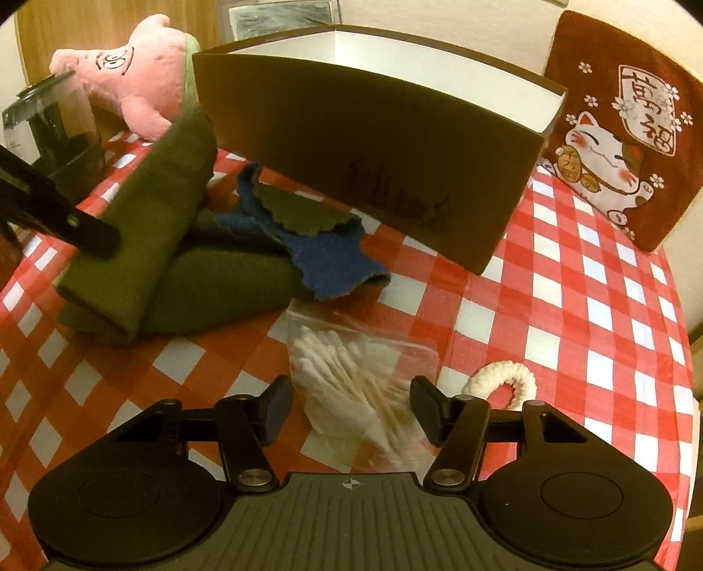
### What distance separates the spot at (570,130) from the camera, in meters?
0.29 m

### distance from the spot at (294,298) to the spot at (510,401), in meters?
0.15 m

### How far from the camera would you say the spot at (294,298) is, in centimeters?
20 cm

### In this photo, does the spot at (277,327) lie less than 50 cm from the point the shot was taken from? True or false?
true

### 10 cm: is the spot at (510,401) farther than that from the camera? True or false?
true

